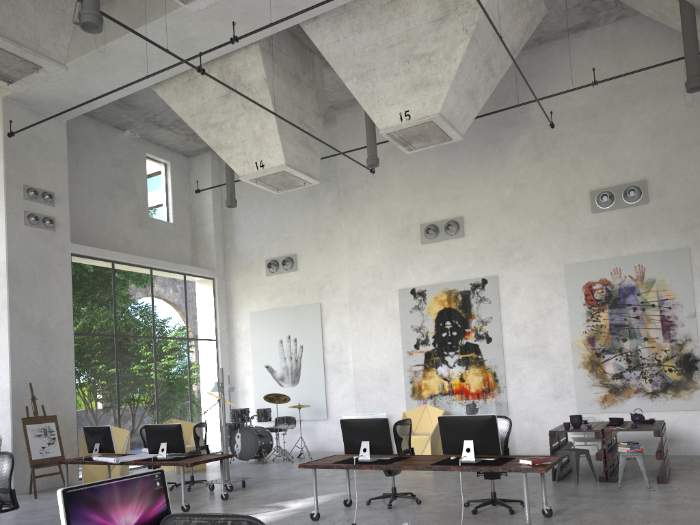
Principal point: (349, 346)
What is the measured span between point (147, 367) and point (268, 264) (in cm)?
1891

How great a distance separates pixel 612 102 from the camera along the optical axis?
11.9 m

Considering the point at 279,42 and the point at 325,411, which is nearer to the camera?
the point at 279,42

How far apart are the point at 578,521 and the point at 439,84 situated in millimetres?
6829

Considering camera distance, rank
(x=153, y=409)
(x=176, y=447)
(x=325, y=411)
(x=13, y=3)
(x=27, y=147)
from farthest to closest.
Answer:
(x=153, y=409), (x=325, y=411), (x=27, y=147), (x=176, y=447), (x=13, y=3)

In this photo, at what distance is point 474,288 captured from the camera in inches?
519

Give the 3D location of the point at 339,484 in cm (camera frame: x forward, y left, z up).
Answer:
(1037, 18, -239)

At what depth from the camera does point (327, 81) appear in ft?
44.5

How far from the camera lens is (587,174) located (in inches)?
477

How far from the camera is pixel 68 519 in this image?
319 cm

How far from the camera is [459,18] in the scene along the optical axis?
360 inches

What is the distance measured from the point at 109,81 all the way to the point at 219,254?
6.14 meters

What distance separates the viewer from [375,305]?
1441 cm

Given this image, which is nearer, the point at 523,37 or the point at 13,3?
the point at 13,3

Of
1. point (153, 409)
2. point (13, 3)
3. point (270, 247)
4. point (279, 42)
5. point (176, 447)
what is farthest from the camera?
point (153, 409)

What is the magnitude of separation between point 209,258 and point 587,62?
10.6 meters

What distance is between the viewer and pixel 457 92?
9.74 metres

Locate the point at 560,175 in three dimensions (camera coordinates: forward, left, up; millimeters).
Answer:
(12370, -4331, 3516)

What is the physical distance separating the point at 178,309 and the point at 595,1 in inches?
1492

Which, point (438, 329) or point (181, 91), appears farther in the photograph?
point (438, 329)

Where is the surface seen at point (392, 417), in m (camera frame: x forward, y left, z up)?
(14.13, -0.99, -1.68)

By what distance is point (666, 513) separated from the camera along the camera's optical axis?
6971 mm

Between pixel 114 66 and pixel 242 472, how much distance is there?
8.22 meters
